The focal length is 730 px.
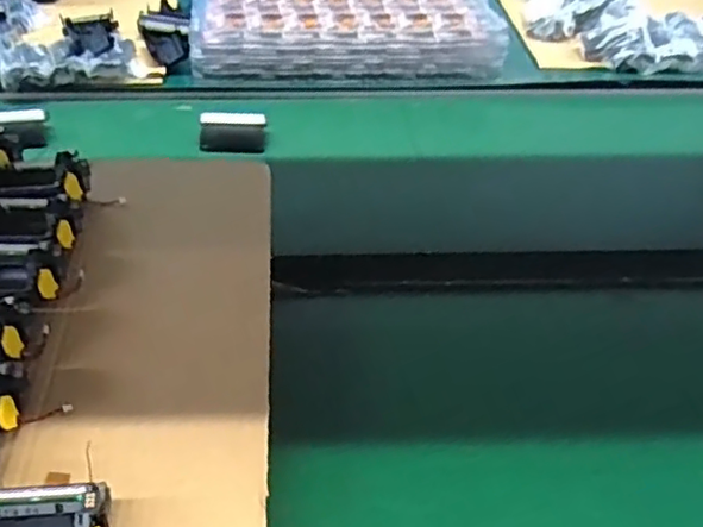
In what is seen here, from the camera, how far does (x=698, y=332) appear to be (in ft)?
2.095

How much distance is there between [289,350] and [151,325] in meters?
0.147

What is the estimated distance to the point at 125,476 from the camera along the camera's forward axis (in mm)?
395

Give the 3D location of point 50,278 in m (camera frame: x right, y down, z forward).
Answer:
(-0.207, 0.010, 0.486)

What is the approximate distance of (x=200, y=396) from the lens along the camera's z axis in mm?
452

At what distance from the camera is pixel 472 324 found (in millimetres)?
650

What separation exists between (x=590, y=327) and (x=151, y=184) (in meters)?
0.392

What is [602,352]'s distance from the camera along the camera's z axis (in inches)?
25.62

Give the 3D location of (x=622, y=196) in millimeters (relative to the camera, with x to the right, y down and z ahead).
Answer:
(303, -71, 885)

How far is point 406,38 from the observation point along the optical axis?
89.6 centimetres

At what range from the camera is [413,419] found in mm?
629

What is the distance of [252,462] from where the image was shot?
0.413 meters

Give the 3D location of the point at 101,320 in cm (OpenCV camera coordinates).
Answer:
(-17.3, 3.9, 49.1)

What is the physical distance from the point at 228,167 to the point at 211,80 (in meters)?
0.281

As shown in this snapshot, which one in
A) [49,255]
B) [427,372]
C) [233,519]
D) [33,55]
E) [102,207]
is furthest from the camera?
[33,55]

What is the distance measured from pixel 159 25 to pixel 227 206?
45.2 centimetres

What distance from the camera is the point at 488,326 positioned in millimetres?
653

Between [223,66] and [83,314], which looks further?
[223,66]

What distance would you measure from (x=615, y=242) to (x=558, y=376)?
32.5cm

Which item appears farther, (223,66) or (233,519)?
(223,66)

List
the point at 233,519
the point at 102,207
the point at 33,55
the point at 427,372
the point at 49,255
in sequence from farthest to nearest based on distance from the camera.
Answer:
1. the point at 33,55
2. the point at 427,372
3. the point at 102,207
4. the point at 49,255
5. the point at 233,519

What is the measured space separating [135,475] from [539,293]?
15.56 inches
